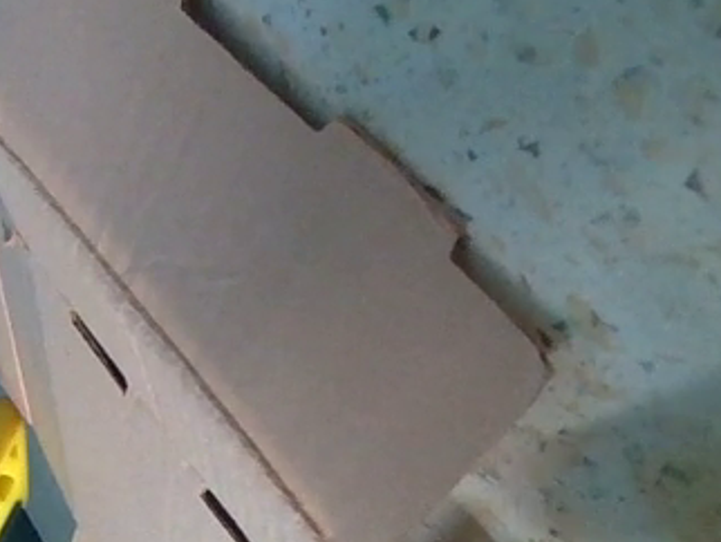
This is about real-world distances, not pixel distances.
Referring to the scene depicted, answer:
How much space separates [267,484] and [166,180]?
0.04m

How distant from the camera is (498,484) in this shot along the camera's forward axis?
0.341 feet

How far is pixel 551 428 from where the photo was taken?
0.09 meters

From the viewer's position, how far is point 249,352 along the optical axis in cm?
11.6

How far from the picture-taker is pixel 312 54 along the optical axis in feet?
0.31

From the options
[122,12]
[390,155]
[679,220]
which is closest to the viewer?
[679,220]

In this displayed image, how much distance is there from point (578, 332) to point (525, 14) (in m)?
0.03

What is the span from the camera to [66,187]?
0.14 m

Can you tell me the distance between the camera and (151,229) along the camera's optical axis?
0.12m

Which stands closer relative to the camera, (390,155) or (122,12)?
(390,155)

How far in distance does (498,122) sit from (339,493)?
0.181 feet

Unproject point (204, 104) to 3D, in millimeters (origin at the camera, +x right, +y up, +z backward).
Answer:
(-20, 21, -109)

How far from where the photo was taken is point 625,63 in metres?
0.07

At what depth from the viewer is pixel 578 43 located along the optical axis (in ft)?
0.22

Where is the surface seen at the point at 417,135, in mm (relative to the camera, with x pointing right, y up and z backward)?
(5, 13, -87)

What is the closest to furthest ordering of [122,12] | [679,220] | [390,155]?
[679,220]
[390,155]
[122,12]

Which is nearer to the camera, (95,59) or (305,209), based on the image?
(305,209)

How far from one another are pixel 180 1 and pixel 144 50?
1.1cm

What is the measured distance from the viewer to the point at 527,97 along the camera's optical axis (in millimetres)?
74

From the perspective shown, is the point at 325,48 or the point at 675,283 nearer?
the point at 675,283

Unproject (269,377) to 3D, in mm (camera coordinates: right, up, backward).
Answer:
(-12, -14, -115)
